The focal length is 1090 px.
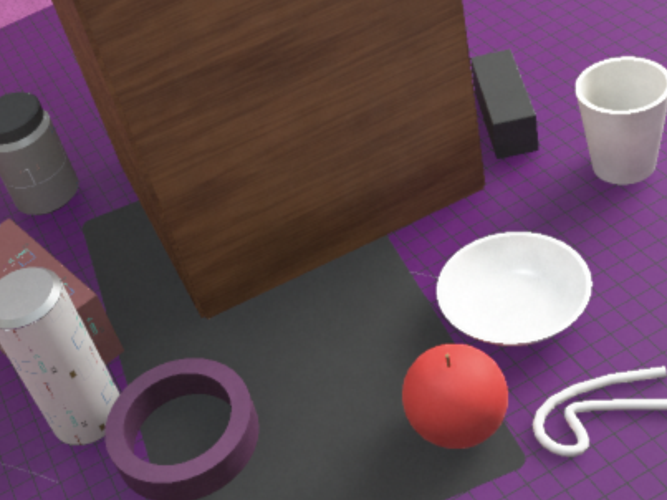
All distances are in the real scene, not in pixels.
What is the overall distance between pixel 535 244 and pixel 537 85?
0.212m

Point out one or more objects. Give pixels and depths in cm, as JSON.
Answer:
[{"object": "block", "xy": [505, 105], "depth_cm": 88.0}, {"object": "can", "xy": [52, 353], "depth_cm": 69.2}]

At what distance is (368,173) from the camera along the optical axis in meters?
0.808

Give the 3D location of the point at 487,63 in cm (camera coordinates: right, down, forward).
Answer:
(12.8, -15.6, 92.3)

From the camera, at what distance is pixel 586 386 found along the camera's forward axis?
0.715 meters

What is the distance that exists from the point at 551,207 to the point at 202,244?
26.8 cm

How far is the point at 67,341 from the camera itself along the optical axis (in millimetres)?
697

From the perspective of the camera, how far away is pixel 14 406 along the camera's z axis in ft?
2.624

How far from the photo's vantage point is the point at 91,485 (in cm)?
73.6

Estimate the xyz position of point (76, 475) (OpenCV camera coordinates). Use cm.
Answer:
(-17.6, 15.6, 74.4)

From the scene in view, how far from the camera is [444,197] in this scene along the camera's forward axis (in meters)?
0.858

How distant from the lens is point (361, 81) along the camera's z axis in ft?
2.477

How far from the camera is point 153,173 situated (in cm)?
72.4

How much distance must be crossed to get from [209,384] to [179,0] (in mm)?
268
